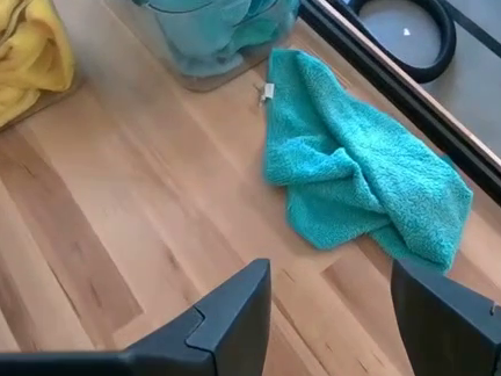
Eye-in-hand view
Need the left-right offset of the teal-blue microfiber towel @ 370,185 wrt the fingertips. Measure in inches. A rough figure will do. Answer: 2 right
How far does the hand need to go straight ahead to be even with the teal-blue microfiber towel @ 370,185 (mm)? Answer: 228
